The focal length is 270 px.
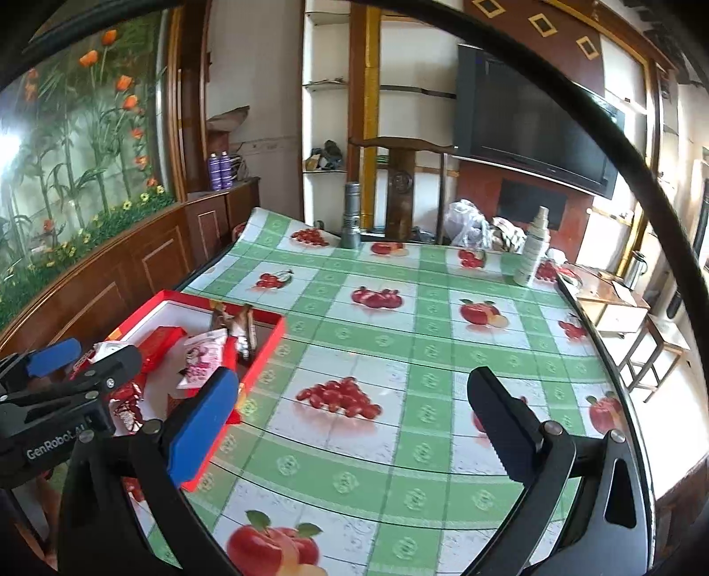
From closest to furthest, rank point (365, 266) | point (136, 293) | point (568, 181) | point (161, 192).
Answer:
1. point (365, 266)
2. point (136, 293)
3. point (161, 192)
4. point (568, 181)

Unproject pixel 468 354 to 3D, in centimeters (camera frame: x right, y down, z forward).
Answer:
(16.1, 8.5, 34.6)

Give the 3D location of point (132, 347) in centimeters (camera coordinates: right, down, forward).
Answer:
(-12.9, 3.2, 12.0)

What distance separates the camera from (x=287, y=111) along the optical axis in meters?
1.38

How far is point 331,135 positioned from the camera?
1.38 meters

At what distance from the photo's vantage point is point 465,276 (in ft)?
1.73

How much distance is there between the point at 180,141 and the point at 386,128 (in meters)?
1.14

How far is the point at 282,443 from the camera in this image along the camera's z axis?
0.24 meters

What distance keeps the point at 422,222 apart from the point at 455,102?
0.76 m

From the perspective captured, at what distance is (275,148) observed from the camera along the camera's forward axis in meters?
1.52

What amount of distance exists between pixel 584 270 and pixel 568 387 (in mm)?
1857

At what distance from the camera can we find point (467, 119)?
1117 mm

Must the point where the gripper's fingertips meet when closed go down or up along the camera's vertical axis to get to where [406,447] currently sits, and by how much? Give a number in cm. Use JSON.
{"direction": "down", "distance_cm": 11.8}

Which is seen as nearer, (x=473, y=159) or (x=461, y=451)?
(x=461, y=451)

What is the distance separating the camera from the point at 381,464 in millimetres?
222

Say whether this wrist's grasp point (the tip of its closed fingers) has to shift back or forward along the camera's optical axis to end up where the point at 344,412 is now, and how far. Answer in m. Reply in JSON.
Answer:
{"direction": "forward", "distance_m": 0.144}

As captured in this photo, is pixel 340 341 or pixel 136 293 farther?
pixel 136 293

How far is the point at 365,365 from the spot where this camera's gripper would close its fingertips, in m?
0.21

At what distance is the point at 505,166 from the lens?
1.22 metres

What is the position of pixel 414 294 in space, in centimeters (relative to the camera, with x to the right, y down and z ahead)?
(10.9, 0.4, 46.8)

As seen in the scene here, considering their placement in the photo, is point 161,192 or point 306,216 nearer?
point 161,192

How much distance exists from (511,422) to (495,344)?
0.34m

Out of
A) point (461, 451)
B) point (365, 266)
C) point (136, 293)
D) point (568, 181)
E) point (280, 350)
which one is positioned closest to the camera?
point (461, 451)

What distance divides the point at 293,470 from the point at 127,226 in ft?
4.01

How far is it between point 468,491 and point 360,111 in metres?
1.57

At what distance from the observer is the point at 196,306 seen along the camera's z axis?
404 mm

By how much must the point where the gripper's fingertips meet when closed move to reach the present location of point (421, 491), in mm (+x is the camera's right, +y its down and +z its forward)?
(63, 146, 66)
